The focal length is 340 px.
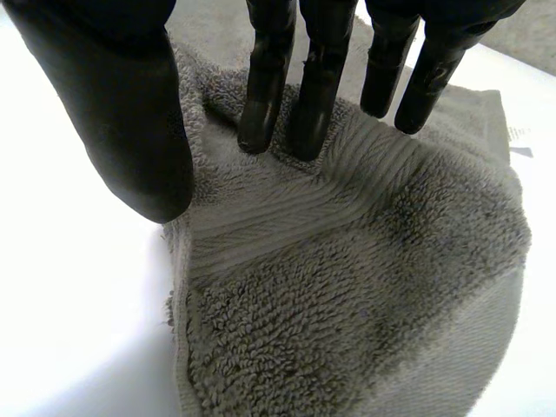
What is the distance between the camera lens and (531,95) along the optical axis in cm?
48.6

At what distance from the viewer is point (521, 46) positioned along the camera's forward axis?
1.925 ft

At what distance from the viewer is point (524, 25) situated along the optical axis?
0.576 metres

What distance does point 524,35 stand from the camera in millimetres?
580
